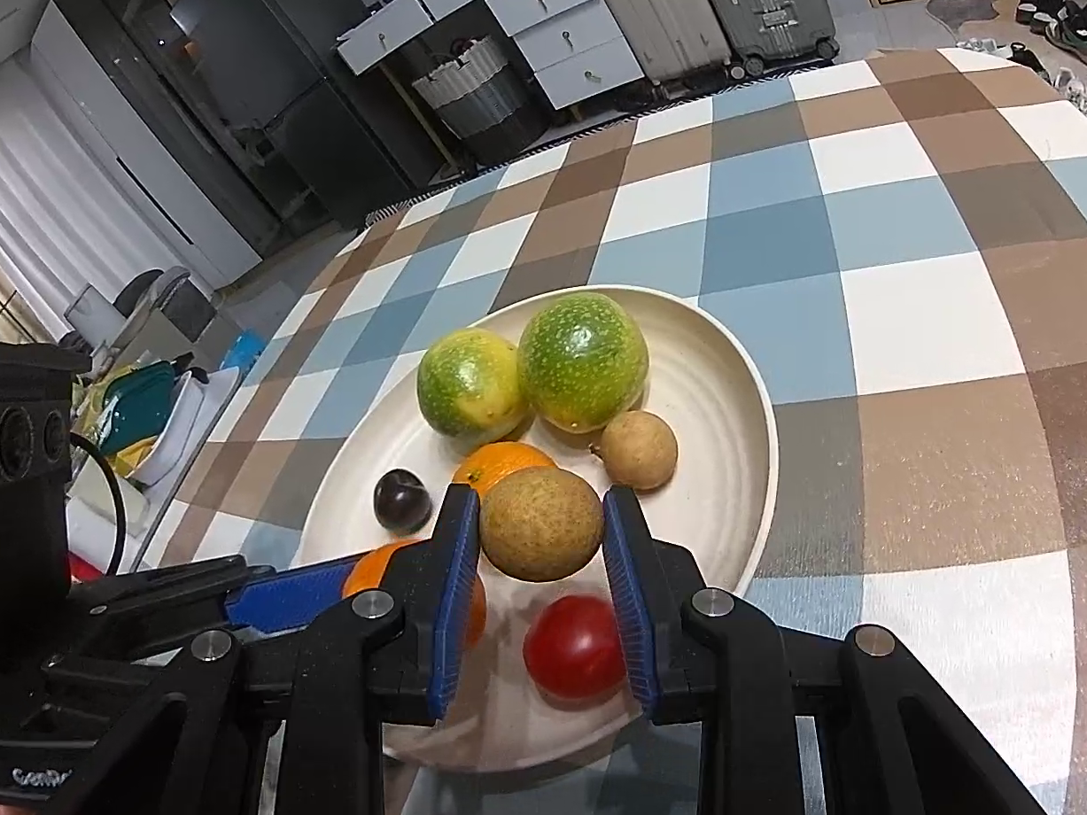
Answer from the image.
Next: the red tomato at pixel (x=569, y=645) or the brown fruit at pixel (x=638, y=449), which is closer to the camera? The red tomato
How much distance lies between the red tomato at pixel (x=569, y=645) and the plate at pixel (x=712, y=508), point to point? ~6.6 cm
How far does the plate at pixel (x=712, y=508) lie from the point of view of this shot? ~16.6 cm
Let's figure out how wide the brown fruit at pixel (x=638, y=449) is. ~2.8 cm
